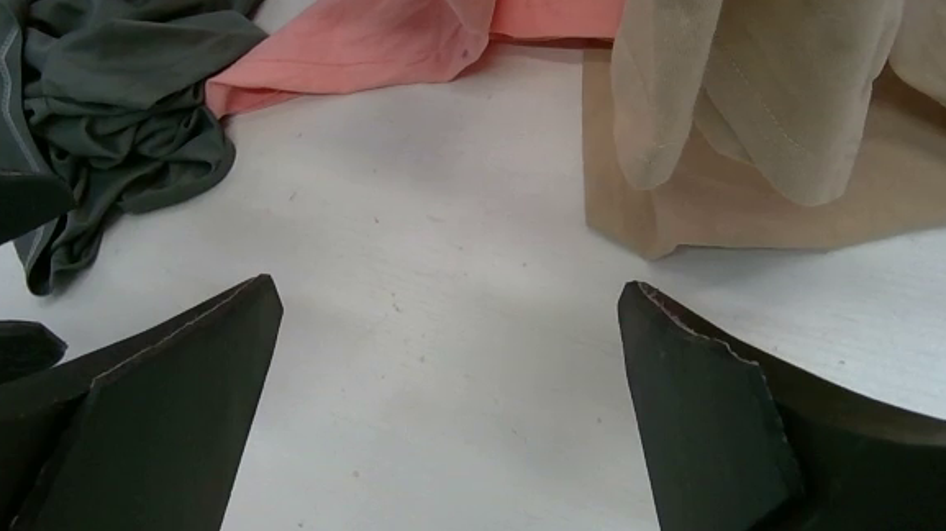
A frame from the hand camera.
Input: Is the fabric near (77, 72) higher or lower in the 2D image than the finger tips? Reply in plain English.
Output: In the 2D image, the fabric near (77, 72) appears higher than the finger tips.
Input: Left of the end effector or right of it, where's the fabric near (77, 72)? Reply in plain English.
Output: From what I can see, left.
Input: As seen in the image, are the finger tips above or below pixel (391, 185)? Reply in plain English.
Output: The finger tips appear below pixel (391, 185) in the image.
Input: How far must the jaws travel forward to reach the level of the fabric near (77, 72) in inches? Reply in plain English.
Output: The fabric near (77, 72): 9.6 in.
